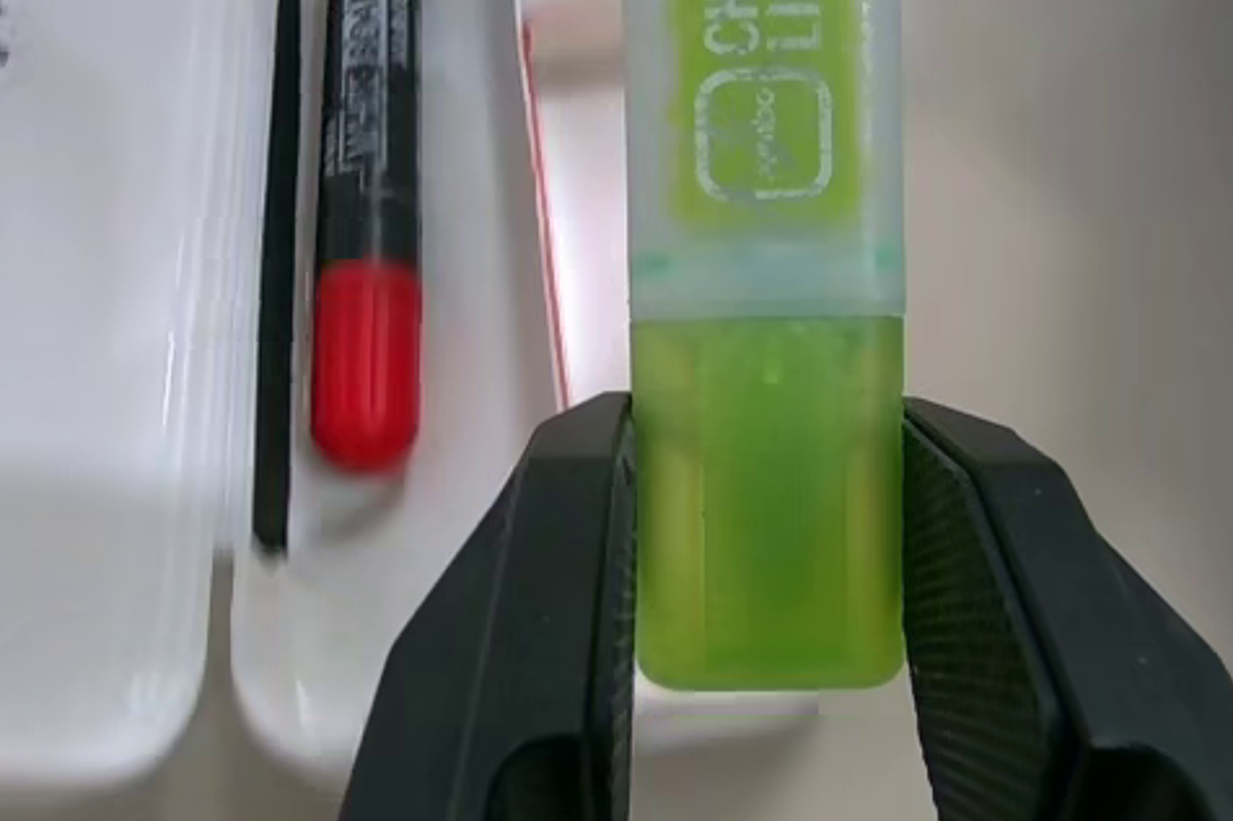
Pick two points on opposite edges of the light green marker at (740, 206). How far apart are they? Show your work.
Real span ≈ 2.5 cm
Edge pixels: (628, 208), (902, 204)
Span in pixels = √((902 − 628)² + (208 − 204)²) = 274 px
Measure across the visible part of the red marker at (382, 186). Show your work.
Real span ≈ 1.6 cm
Edge pixels: (319, 186), (418, 186)
Span in pixels = 418 − 319 = 99 px
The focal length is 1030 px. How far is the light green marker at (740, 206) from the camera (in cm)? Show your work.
Depth = focal length × real span / span in pixels = 1030 × 2.5 / 274 = 9.4 cm
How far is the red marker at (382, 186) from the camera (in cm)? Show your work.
Depth = focal length × real span / span in pixels = 1030 × 1.6 / 99 = 16.6 cm
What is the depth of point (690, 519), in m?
0.09
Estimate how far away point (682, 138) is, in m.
0.09
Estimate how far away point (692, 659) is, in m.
0.09
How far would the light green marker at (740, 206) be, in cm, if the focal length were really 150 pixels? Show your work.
Depth = focal length × real span / span in pixels = 150 × 2.5 / 274 = 1.4 cm
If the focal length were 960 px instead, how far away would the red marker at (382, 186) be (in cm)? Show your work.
Depth = focal length × real span / span in pixels = 960 × 1.6 / 99 = 15.5 cm
